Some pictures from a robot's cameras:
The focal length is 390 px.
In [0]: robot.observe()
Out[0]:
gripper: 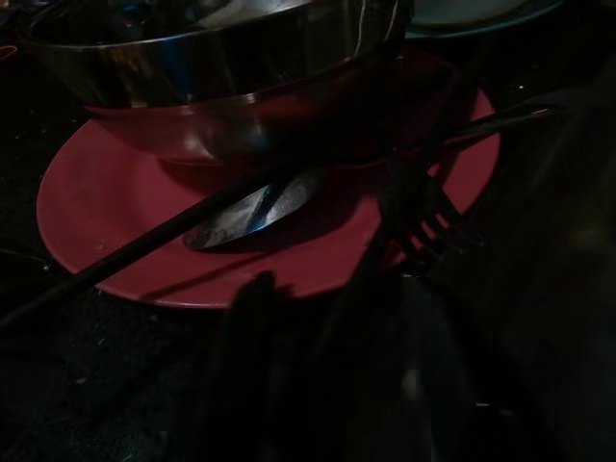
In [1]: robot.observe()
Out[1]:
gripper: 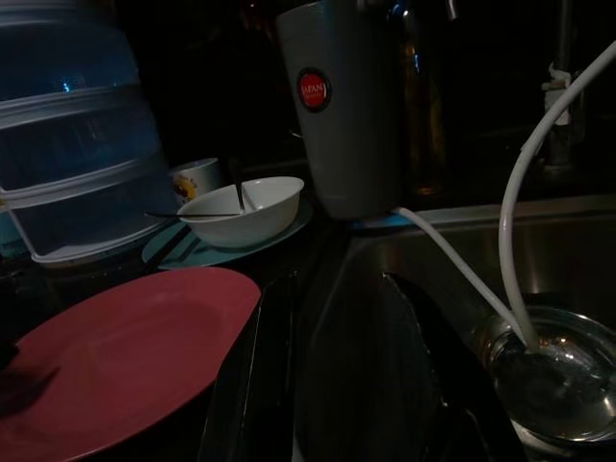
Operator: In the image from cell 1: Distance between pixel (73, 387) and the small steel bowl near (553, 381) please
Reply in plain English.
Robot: It's about 0.471 m.
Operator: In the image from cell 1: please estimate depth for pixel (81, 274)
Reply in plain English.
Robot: About 0.504 m from the camera.
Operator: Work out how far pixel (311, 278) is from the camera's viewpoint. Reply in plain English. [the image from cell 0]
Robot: Pixel (311, 278) sits about 0.125 m away.
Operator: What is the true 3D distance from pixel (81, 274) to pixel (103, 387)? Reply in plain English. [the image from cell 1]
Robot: Best guess: 0.278 m.
